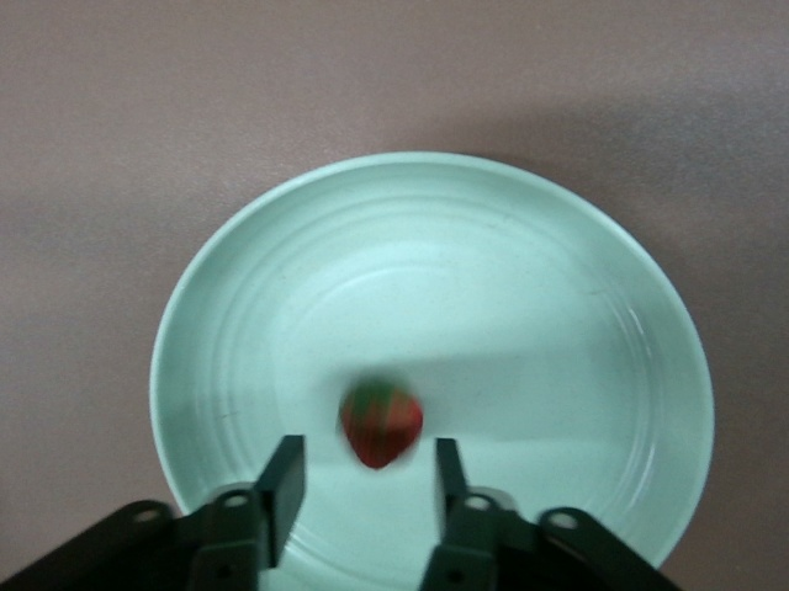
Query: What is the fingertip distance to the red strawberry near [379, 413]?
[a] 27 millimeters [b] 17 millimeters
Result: [a]
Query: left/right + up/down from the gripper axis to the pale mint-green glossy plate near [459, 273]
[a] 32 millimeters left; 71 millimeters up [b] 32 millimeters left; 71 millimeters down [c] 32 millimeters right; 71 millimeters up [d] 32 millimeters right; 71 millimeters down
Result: [c]
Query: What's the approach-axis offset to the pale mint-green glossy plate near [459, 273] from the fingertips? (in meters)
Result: 0.016 meters
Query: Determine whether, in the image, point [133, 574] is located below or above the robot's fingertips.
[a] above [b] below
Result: [b]
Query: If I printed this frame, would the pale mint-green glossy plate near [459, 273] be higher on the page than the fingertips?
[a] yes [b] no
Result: [a]
